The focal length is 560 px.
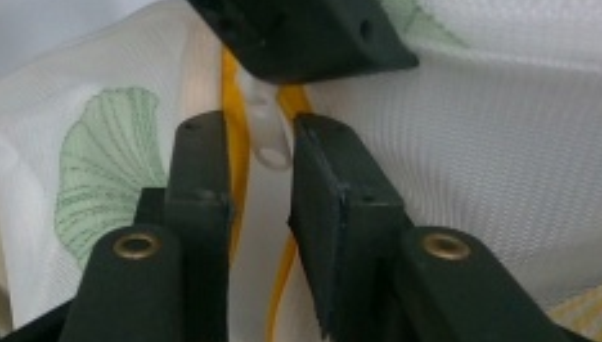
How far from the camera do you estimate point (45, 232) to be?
0.455 ft

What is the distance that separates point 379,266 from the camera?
6.8cm

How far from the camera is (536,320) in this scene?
2.14 inches

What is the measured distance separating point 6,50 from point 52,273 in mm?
73

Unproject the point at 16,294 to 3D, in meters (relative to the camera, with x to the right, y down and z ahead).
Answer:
(-0.072, 0.032, 0.135)

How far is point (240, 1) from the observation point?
7.1 cm

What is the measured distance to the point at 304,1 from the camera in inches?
2.78

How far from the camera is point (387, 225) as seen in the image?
0.219 ft

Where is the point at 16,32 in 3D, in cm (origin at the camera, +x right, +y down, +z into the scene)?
(-8.8, -4.3, 15.9)

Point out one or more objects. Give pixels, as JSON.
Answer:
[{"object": "orange-edged zipper", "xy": [230, 88]}]

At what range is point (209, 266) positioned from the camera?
0.068 m

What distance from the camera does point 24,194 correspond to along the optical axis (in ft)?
0.464
